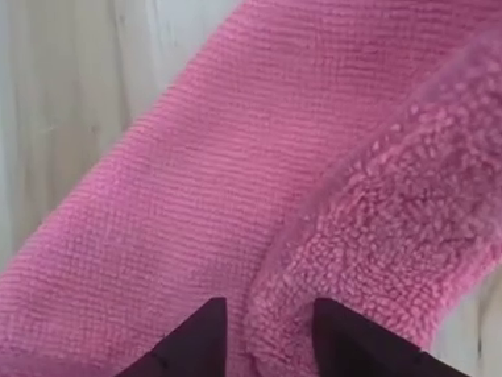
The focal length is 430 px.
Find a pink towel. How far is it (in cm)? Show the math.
Location: (266, 285)
Edge pixels: (178, 79), (433, 333)
Apparent span = sqrt((433 - 178)**2 + (333 - 79)**2) = 360 px
Real span ~ 9.3 cm
Depth = focal length * real span / apparent span = 430 * 9.3 / 360 = 11.1 cm
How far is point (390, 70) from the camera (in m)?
0.110
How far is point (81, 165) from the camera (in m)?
0.120
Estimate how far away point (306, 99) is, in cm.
11.6
